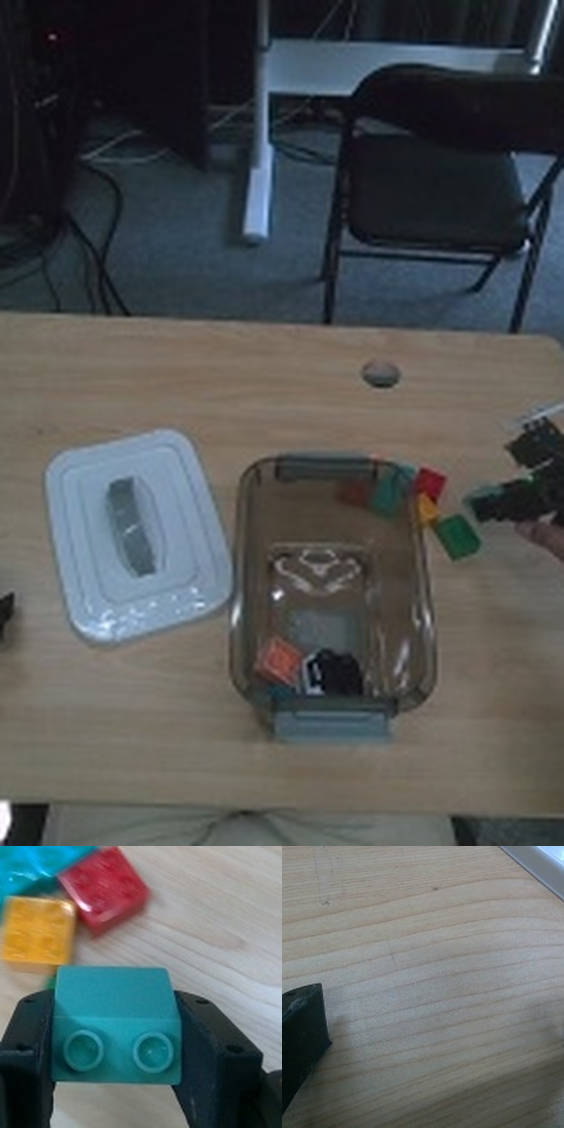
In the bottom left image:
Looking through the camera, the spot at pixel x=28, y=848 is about 17.7 cm away.
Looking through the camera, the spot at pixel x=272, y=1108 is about 7.2 cm away.
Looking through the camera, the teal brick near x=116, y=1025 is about 9.7 cm away.
